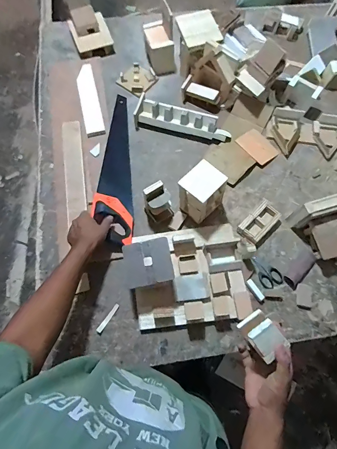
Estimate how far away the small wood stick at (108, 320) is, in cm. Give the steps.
Edges: (117, 304), (97, 333)
Physical size ≈ 8.8 cm
Size in the image = √((117 - 97)² + (333 - 304)²) = 35 px
Focal length ≈ 290 px
Distance = focal length × physical size / size in the image = 290 × 8.8 / 35 = 72.9 cm
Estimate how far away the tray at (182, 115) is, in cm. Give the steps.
Edges: (133, 114), (228, 132)
Physical size ≈ 29.9 cm
Size in the image = √((228 - 133)² + (132 - 114)²) = 97 px
Distance = focal length × physical size / size in the image = 290 × 29.9 / 97 = 89.4 cm
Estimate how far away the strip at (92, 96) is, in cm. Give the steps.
Edges: (83, 64), (96, 135)
Physical size ≈ 23.3 cm
Size in the image = √((96 - 83)² + (135 - 64)²) = 72 px
Distance = focal length × physical size / size in the image = 290 × 23.3 / 72 = 93.8 cm
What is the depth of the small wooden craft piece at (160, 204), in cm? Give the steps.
Edges: (154, 183), (162, 222)
Physical size ≈ 10.5 cm
Size in the image = √((162 - 154)² + (222 - 183)²) = 40 px
Distance = focal length × physical size / size in the image = 290 × 10.5 / 40 = 76.1 cm
